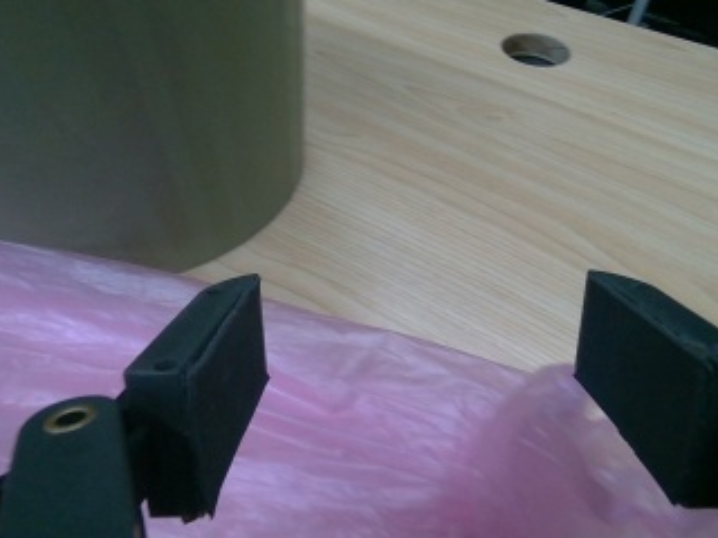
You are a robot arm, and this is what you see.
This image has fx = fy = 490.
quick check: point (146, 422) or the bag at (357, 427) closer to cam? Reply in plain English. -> Point (146, 422) is nearer.
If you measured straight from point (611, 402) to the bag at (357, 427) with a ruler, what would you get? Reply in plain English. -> 0.103 m or so.
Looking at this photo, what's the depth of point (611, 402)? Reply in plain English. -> It's roughly 0.087 m from the lens.
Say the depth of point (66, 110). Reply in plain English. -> 0.150 m or so.
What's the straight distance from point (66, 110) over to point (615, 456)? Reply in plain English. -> It's about 0.203 m.
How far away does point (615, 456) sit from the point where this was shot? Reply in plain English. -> Point (615, 456) sits about 0.154 m away.
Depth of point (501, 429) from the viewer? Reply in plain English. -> Estimated at 0.167 m.
